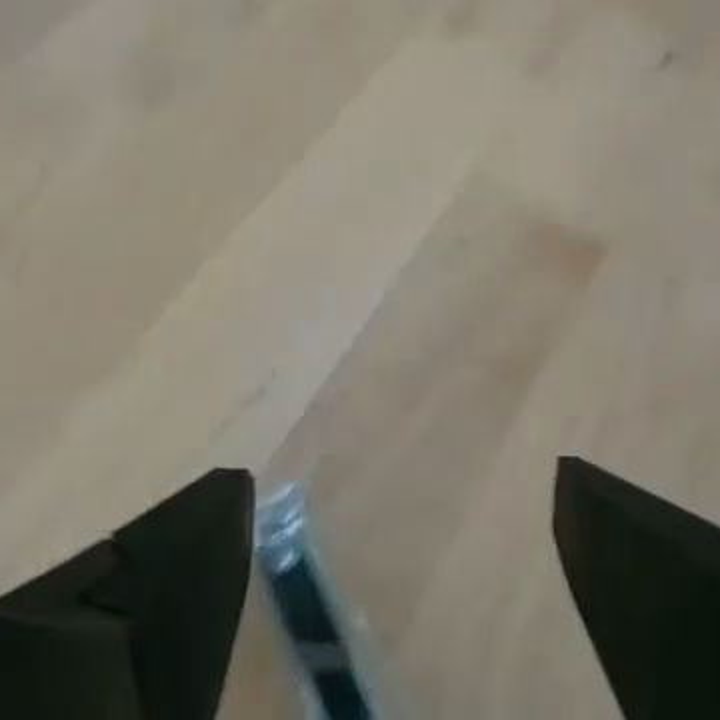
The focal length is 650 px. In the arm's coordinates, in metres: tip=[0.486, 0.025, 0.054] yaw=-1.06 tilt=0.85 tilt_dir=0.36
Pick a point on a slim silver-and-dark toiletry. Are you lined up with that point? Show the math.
Slim silver-and-dark toiletry: pixel (299, 589)
Going straight down, the gripper lands at: (345, 552)
Gap right in the picture ~ -0.012 m
Gap up in the picture ~ -0.009 m
Picture right, in the arm's axes = (cos(yaw), sin(yaw)) = (cos(-1.06), sin(-1.06)) = (0.489, -0.872)
Picture up, in the arm's axes = (-sin(yaw), cos(yaw)) = (0.872, 0.489)
Move = gap right * picture right + gap up * picture up = -0.012 * (0.489, -0.872) + (-0.009) * (0.872, 0.489) = (-0.014, 0.006) m
Target = tip + move = (0.486, 0.025) + (-0.014, 0.006) = (0.472, 0.031) m
Distance to move = sqrt((-0.014)**2 + 0.006**2) = 0.015 m
Lined up (within 0.02 m)? 0.015 < 0.02, so yes
